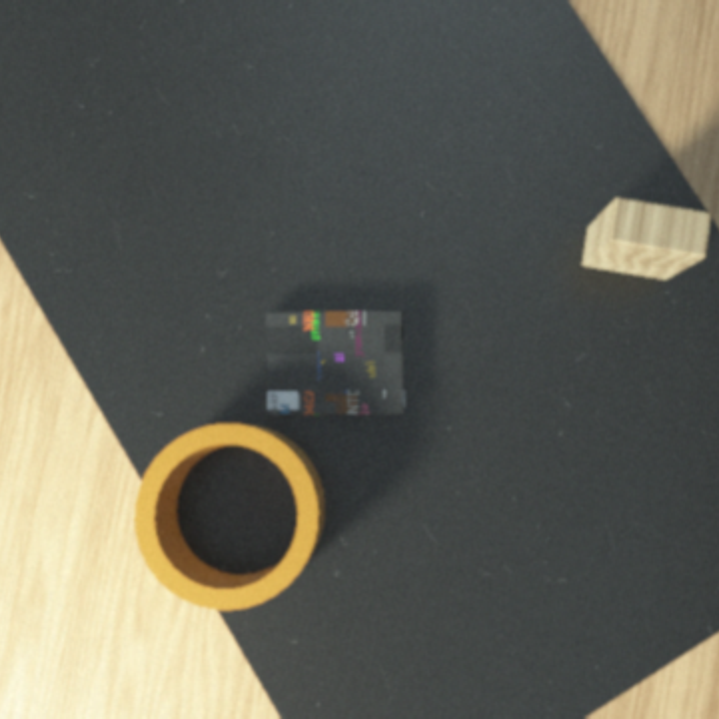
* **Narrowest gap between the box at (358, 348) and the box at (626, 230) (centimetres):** 11.0
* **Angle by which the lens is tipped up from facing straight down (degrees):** 5
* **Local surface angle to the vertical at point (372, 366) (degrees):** 90
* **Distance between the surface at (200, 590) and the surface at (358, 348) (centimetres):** 15.7
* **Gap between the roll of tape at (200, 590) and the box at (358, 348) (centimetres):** 0.7
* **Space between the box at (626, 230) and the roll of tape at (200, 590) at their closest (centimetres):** 19.7
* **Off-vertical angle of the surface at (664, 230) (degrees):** 90
